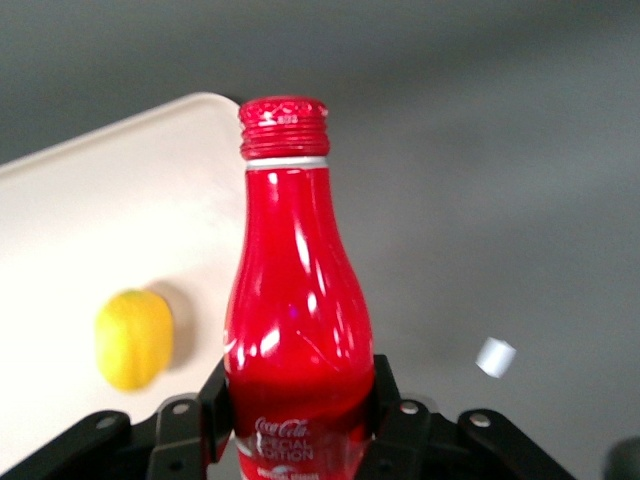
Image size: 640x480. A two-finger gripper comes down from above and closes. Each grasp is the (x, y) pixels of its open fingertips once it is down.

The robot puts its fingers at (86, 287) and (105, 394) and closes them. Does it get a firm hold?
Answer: No

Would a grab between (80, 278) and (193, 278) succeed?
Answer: No

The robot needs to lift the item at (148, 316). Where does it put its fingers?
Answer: [[102, 290], [173, 376]]

